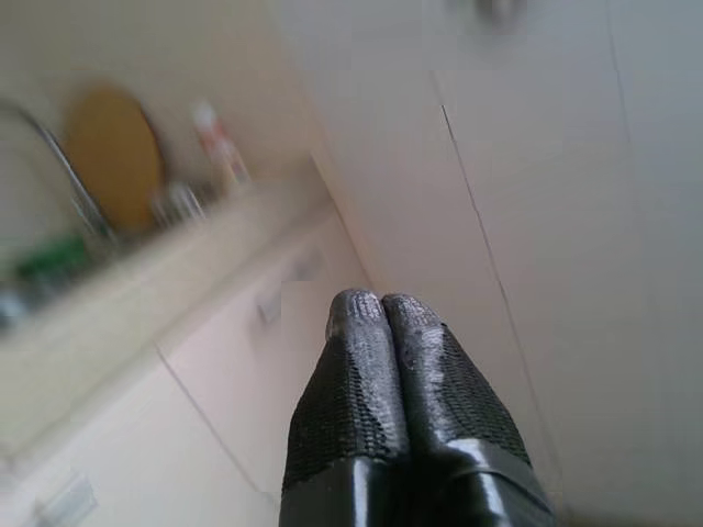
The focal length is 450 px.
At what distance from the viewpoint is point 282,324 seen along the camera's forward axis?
62.3 cm

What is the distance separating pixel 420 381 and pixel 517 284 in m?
0.63

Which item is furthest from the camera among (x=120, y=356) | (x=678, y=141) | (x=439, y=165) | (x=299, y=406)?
(x=439, y=165)

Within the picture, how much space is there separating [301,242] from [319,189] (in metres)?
0.10

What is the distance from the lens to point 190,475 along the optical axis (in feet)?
1.55

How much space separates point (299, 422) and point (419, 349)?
2.1 centimetres

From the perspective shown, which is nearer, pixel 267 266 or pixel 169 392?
pixel 169 392

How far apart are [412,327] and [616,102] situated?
1.759 ft

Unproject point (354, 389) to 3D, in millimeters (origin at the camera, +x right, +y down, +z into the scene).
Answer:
(0, 17, 62)

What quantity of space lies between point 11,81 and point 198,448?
0.85 metres

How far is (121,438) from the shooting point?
0.42 metres

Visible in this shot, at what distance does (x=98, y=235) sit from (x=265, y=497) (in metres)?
0.64

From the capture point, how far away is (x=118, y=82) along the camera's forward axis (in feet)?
2.64

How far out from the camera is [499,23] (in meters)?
0.49

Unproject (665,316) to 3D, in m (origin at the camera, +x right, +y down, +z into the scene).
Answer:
(0.407, 0.069, 0.586)

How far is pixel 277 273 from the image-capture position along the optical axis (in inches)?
24.90

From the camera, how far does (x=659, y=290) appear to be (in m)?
0.58

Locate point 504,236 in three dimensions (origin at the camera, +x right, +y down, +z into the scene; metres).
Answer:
(0.207, -0.039, 0.625)

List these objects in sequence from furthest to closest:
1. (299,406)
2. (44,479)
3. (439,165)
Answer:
(439,165), (44,479), (299,406)

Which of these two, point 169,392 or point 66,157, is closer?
point 169,392

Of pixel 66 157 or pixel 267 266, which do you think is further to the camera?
pixel 66 157

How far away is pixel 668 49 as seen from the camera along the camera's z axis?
45.1 cm

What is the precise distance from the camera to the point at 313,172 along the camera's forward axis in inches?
28.29
